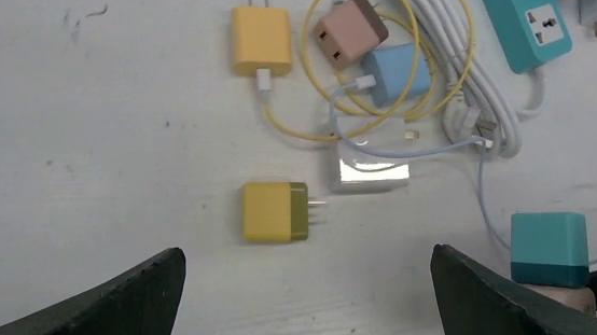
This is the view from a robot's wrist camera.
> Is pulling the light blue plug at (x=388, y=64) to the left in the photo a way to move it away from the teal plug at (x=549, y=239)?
yes
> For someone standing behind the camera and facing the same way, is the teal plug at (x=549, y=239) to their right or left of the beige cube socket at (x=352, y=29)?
right
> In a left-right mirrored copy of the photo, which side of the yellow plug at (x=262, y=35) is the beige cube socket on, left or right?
left
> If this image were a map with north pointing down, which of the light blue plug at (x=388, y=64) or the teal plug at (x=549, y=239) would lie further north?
the teal plug
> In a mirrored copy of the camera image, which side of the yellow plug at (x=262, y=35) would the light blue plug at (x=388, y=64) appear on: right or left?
left
